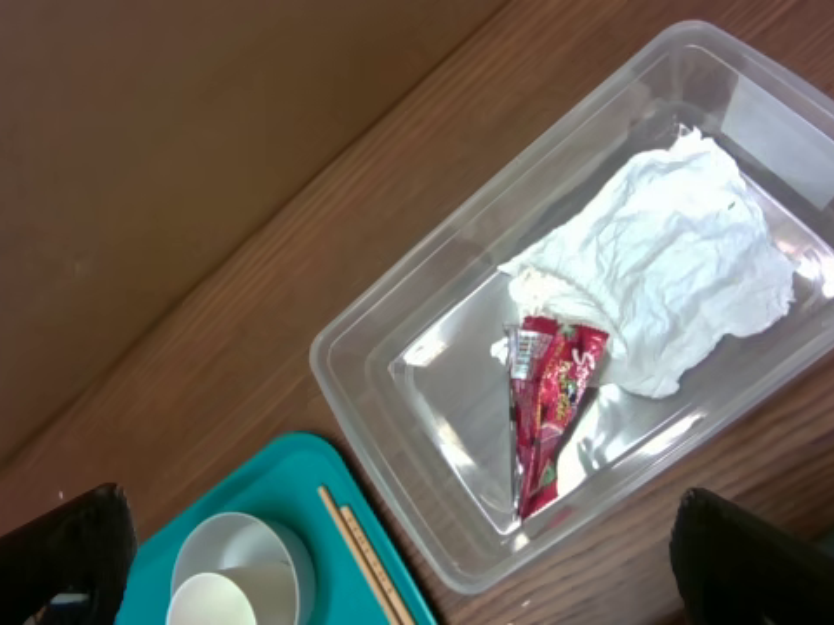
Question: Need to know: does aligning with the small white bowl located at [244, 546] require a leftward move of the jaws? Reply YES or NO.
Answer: YES

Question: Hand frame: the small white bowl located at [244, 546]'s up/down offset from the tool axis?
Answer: Estimate: 0.312m down.

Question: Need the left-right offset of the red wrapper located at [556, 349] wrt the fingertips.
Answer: 0.100m to the right, approximately.

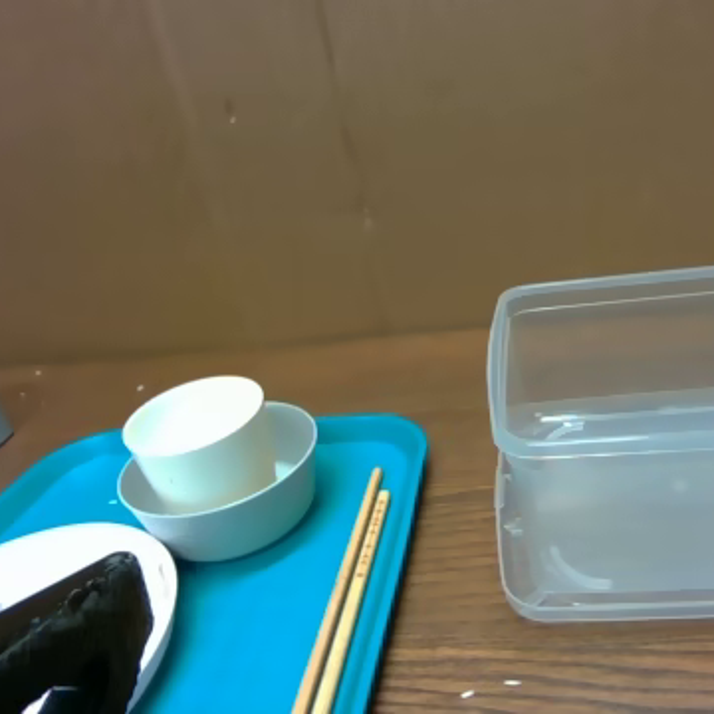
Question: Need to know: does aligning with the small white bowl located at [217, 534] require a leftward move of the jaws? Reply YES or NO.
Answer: YES

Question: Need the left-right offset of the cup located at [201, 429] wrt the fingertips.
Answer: 0.146m to the left, approximately.

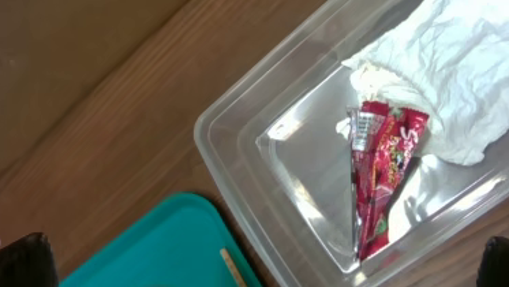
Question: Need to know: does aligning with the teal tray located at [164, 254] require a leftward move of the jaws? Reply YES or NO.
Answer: YES

